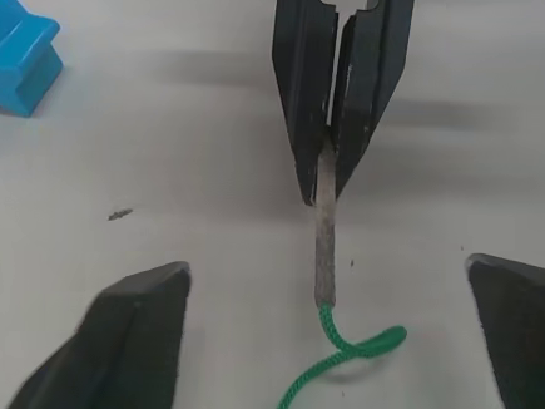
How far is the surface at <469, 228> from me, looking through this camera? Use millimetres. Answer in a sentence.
That's 144 mm.

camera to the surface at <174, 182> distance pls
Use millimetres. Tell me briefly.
Looks like 159 mm.

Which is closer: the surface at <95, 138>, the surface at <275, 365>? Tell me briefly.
The surface at <275, 365>.

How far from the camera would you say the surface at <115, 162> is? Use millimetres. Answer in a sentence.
It's roughly 166 mm from the lens.

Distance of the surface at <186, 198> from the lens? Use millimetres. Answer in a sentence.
I'd estimate 155 mm.

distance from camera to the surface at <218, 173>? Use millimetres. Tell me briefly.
160 mm, roughly.

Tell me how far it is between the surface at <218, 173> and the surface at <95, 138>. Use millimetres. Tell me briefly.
approx 47 mm

